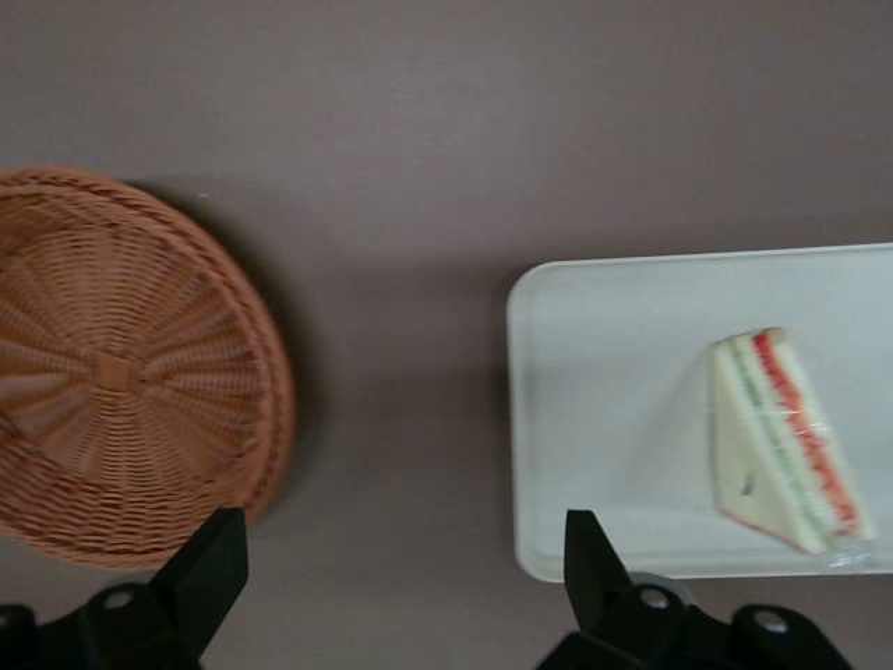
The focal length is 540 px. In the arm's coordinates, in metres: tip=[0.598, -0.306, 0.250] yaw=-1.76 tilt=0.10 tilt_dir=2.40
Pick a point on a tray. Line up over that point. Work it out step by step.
Tray: at (611, 335)
Spot straight below the gripper: (449, 330)
Error right in the picture ≈ 0.119 m
Error up in the picture ≈ -0.004 m
Picture right, in the arm's axes = (cos(yaw), sin(yaw)) = (cos(-1.76), sin(-1.76)) = (-0.188, -0.982)
Picture up, in the arm's axes = (-sin(yaw), cos(yaw)) = (0.982, -0.188)
Move = error right × picture right + error up × picture up = 0.119 × (-0.188, -0.982) + (-0.004) × (0.982, -0.188) = (-0.026, -0.116) m
Goal = tip + move = (0.598, -0.306) + (-0.026, -0.116) = (0.572, -0.422) m
Length of the move = √((-0.026)² + (-0.116)²) = 0.119 m
Lined up before moving (within 0.02 m)? 0.119 ≥ 0.02, so no
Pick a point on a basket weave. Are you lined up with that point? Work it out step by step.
Basket weave: at (147, 391)
Spot straight below the gripper: (449, 330)
Error right in the picture ≈ -0.231 m
Error up in the picture ≈ -0.045 m
Picture right, in the arm's axes = (cos(yaw), sin(yaw)) = (cos(-1.76), sin(-1.76)) = (-0.188, -0.982)
Picture up, in the arm's axes = (-sin(yaw), cos(yaw)) = (0.982, -0.188)
Move = error right × picture right + error up × picture up = -0.231 × (-0.188, -0.982) + (-0.045) × (0.982, -0.188) = (-0.001, 0.235) m
Goal = tip + move = (0.598, -0.306) + (-0.001, 0.235) = (0.597, -0.071) m
Length of the move = √((-0.001)² + 0.235²) = 0.235 m
Lined up (within 0.02 m)? 0.235 ≥ 0.02, so no
